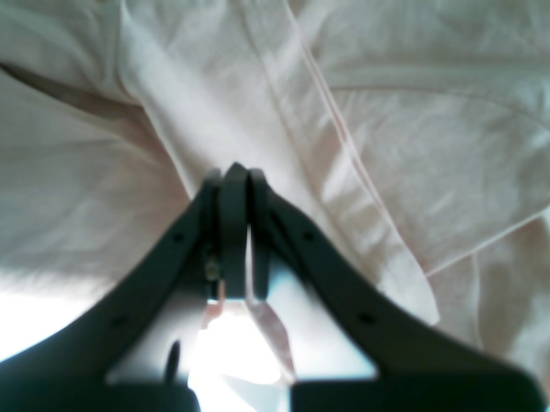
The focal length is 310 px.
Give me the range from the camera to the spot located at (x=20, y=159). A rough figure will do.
16 cm.

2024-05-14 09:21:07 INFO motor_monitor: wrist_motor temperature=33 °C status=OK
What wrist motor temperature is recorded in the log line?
The recorded wrist motor temperature is 33 °C.

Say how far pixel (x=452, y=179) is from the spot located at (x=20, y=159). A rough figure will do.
22 cm.

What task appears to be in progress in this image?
The gripper appears to be handling or preparing to handle a piece of pale fabric.

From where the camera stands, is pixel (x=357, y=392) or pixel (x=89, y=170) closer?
Pixel (x=357, y=392).

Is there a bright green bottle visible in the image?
No, there is no bright green bottle visible in the image.

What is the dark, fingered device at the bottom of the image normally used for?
It is normally used for grasping and holding objects.

